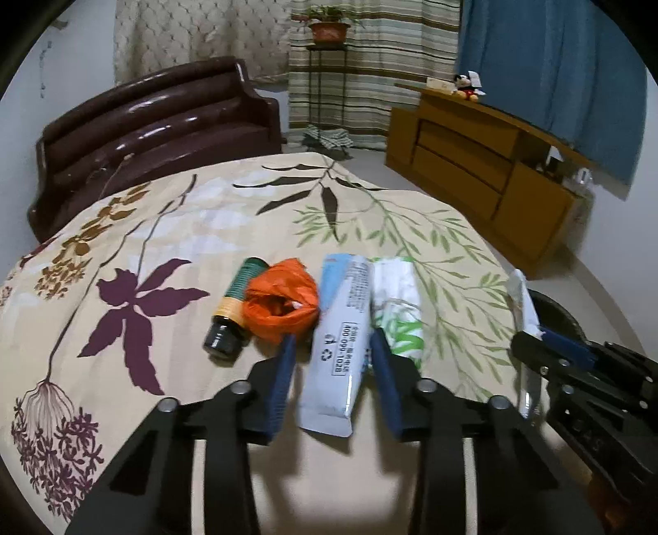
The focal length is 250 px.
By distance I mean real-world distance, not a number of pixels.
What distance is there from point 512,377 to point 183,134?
2098mm

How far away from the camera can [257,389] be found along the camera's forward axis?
0.078m

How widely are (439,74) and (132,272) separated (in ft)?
7.420

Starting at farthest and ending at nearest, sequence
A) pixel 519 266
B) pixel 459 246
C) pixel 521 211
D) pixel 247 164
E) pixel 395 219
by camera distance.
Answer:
pixel 519 266 > pixel 521 211 > pixel 247 164 > pixel 395 219 > pixel 459 246

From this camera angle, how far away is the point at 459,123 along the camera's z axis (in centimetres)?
103.1

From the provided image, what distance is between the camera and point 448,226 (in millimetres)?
235

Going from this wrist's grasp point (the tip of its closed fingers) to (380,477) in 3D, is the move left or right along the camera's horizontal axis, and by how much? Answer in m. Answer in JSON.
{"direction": "right", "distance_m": 0.024}

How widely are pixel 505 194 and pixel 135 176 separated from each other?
1.989m

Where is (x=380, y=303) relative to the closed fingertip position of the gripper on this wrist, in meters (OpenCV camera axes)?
(0.026, -0.020, 0.007)

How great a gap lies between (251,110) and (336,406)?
80.24 inches

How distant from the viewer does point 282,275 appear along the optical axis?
0.140m

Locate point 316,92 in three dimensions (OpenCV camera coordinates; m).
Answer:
(-0.129, -1.470, 1.624)

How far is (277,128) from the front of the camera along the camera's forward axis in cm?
153.4

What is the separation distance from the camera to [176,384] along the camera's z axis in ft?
0.395

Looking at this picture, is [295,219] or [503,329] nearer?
[503,329]

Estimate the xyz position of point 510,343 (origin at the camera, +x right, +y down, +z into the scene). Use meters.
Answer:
(0.127, 0.048, 0.144)

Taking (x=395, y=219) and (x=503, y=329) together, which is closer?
(x=503, y=329)

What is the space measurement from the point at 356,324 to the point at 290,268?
0.052m

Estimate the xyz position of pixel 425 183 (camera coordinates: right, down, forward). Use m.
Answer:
(0.605, -0.608, 1.499)

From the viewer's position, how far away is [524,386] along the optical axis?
121 millimetres

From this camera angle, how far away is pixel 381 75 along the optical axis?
1519 millimetres

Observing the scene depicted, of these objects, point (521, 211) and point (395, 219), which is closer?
point (395, 219)

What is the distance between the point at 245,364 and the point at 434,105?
154.9 cm

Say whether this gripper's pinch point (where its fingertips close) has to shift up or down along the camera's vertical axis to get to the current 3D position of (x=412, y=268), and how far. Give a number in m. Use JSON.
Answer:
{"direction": "up", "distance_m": 0.040}

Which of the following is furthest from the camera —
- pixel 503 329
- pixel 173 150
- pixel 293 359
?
pixel 173 150

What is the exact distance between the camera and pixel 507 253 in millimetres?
1097

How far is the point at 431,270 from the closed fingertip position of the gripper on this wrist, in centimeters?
10.9
